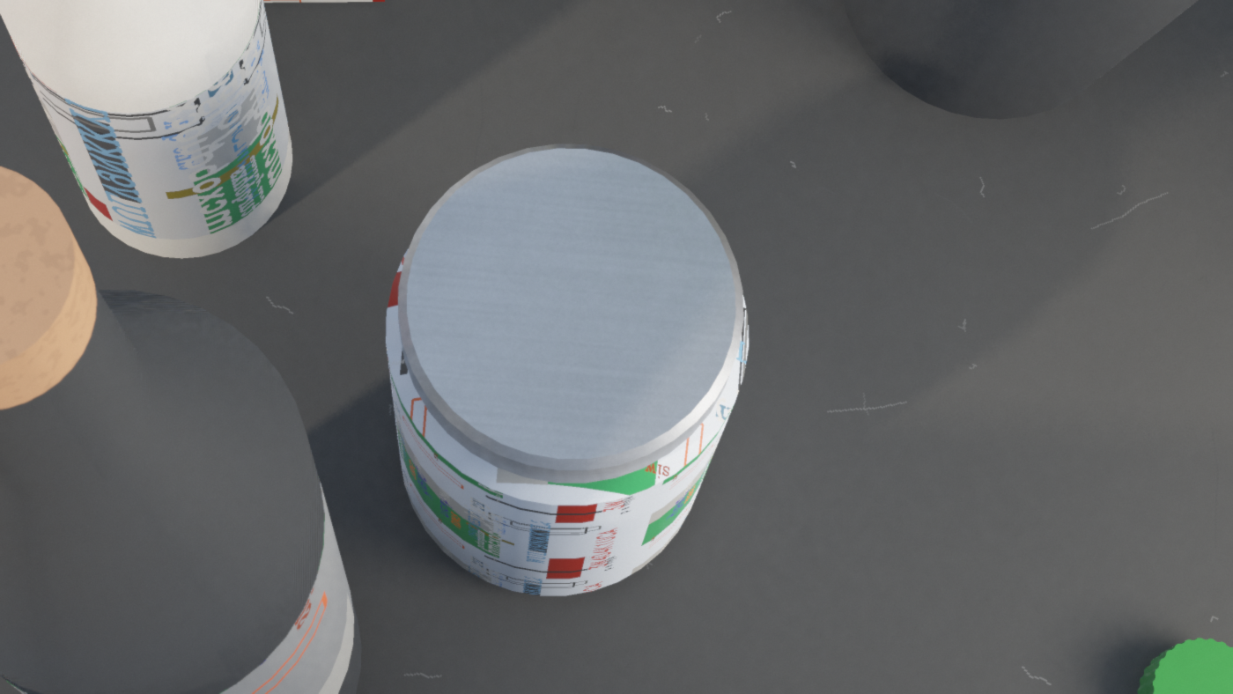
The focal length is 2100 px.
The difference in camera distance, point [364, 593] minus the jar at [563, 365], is 11 cm.
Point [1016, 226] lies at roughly 62 cm from the camera.
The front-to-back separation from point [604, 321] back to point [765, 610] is 11 cm.
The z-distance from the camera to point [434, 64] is 62 cm.
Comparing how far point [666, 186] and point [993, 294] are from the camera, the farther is point [993, 294].
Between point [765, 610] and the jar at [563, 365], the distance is 14 cm.
